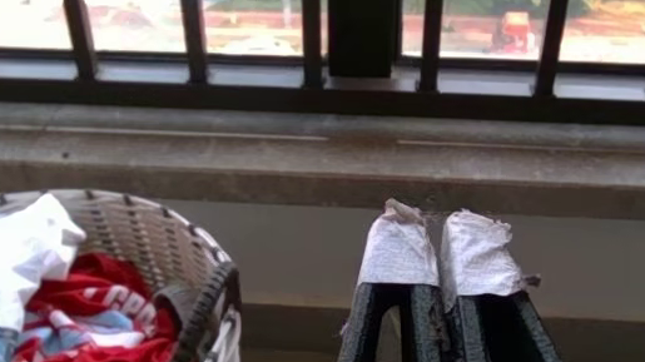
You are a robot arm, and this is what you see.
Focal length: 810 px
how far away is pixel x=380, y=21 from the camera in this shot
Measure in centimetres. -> 95.3cm.
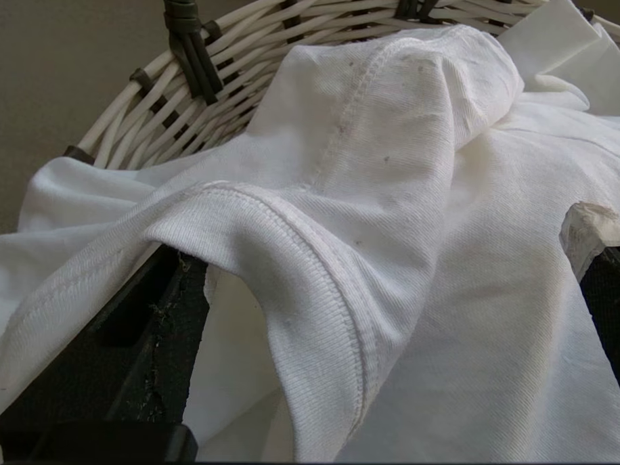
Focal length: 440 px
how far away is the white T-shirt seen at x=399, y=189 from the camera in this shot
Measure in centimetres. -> 12.6cm.
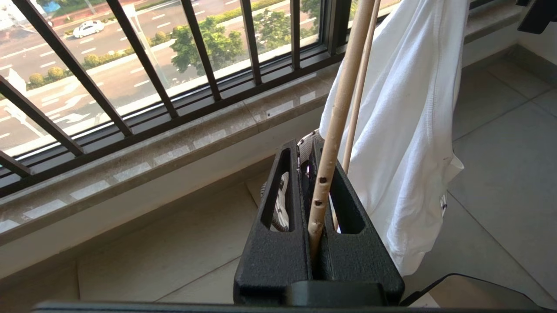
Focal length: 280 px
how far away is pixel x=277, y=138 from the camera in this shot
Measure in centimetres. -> 98.3cm.
